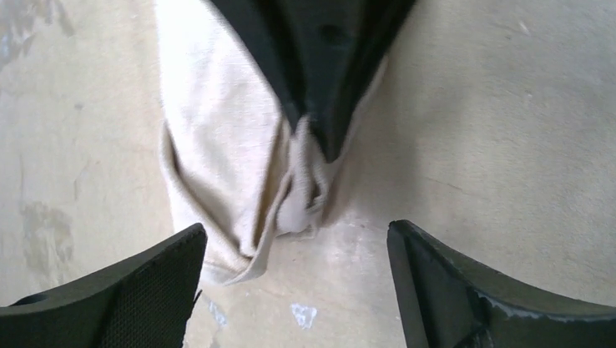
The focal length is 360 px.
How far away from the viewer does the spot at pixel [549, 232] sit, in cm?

15.0 cm

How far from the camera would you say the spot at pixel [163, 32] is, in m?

0.211 m

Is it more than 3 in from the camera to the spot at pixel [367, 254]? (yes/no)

yes

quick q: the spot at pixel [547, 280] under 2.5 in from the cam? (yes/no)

no

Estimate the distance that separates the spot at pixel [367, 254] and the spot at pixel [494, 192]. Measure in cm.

7.1 cm

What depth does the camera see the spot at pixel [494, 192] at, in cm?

15.8 cm

